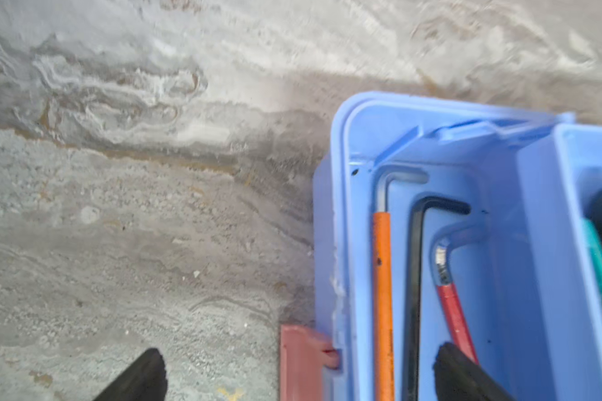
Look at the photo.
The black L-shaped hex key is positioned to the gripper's right.
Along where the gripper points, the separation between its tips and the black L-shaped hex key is one hundred thirty-three millimetres.
